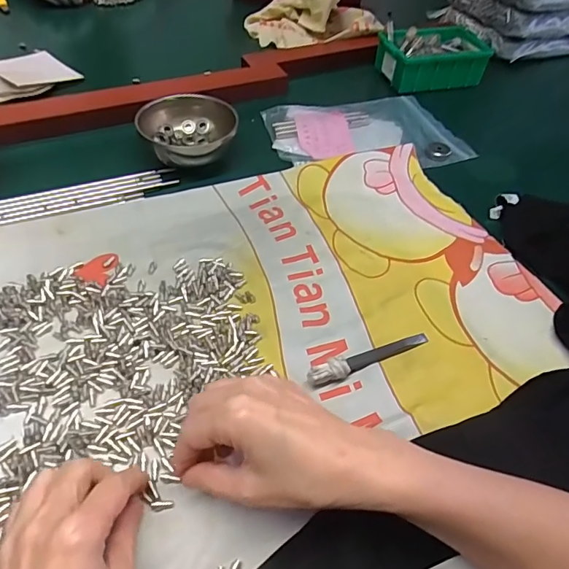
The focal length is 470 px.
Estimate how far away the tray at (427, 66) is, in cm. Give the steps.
Edges: (374, 64), (492, 54)
Actual span ≈ 17.6 cm
Apparent span = √((492 - 374)² + (64 - 54)²) = 118 px
Distance = focal length × actual span / apparent span = 470 × 17.6 / 118 = 70.1 cm
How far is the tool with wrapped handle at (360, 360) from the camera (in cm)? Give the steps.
Edges: (307, 379), (427, 339)
Actual span ≈ 9.8 cm
Apparent span = √((427 - 307)² + (379 - 339)²) = 126 px
Distance = focal length × actual span / apparent span = 470 × 9.8 / 126 = 36.6 cm
